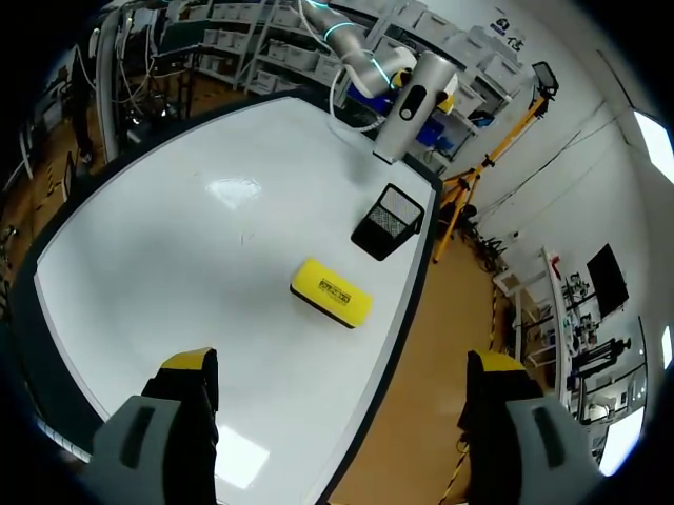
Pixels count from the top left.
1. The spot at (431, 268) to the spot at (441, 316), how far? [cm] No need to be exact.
About 40 centimeters
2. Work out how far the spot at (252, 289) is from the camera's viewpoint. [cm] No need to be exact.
About 27 centimeters
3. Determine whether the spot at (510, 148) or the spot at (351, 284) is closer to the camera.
The spot at (351, 284)
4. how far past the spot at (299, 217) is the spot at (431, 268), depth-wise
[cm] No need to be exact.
About 132 centimeters
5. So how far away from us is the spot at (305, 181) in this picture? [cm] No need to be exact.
About 41 centimeters
